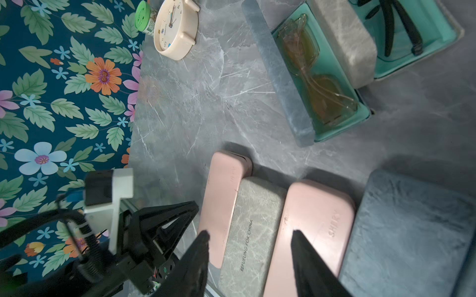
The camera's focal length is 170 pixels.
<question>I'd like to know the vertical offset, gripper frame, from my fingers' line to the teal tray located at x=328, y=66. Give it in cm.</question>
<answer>Up: 7.8 centimetres</answer>
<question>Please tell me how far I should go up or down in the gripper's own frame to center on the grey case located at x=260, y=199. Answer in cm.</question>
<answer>Down: 6.4 centimetres</answer>
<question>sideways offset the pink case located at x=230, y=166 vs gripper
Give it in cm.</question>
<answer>Left: 2.0 centimetres</answer>
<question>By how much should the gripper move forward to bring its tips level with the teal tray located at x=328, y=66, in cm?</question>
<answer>15.1 centimetres</answer>
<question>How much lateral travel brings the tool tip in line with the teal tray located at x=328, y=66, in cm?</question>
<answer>Right: 9.8 centimetres</answer>
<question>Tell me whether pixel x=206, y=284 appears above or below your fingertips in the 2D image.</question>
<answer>Below</answer>
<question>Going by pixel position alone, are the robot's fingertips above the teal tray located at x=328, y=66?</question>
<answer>No</answer>
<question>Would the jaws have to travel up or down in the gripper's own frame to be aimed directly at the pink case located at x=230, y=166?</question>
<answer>Down</answer>
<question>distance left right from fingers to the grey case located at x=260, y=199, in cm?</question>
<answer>Right: 2.1 centimetres</answer>
